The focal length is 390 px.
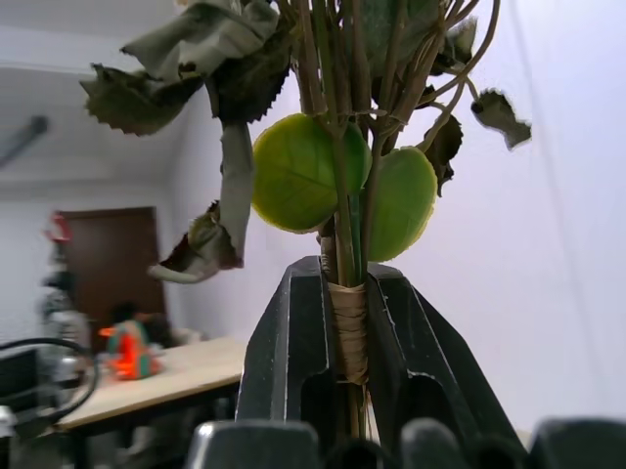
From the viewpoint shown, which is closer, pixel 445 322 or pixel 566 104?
pixel 445 322

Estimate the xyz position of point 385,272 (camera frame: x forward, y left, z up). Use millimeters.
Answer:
(88, -18, -9)

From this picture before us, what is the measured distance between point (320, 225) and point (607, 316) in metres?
0.588

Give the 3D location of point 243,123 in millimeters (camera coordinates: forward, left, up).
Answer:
(83, 14, 24)

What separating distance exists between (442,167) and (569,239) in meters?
0.546

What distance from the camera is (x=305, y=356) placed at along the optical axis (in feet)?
0.204

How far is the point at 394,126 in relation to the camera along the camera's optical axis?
86 mm

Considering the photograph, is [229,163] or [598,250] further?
[598,250]

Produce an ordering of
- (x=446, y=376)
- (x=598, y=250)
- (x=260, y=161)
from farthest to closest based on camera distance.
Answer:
(x=598, y=250)
(x=260, y=161)
(x=446, y=376)

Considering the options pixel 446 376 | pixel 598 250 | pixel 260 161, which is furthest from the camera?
pixel 598 250

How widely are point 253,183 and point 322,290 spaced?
0.027 metres

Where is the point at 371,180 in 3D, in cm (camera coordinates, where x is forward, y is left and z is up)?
(8.6, -1.4, 1.2)

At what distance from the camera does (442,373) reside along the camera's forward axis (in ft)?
0.203

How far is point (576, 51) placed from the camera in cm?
52.5

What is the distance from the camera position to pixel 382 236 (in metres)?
0.090

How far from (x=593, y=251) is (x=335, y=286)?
0.577m

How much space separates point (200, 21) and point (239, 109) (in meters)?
0.019

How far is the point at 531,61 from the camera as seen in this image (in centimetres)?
57.8

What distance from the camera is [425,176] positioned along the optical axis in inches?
3.59

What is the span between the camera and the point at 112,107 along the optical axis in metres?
0.078

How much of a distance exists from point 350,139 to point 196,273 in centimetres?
4.3

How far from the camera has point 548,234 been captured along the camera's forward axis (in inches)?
22.50

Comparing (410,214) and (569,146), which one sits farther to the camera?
(569,146)
